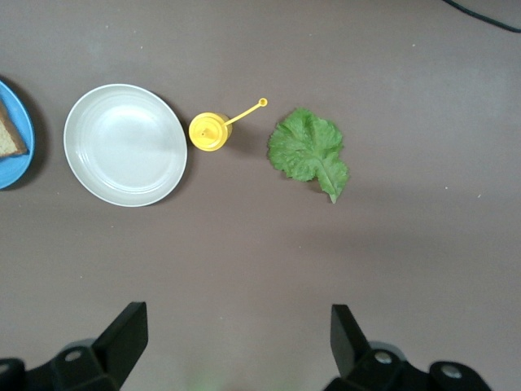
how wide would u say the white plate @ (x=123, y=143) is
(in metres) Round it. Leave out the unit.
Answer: 0.20
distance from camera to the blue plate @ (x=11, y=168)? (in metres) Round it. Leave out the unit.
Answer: 0.53
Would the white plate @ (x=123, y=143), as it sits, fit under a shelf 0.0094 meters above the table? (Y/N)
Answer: N.
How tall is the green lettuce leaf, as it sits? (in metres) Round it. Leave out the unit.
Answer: 0.03
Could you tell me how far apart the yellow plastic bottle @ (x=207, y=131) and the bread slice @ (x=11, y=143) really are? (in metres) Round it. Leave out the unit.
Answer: 0.37
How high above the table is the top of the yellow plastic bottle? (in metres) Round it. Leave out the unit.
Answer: 0.15
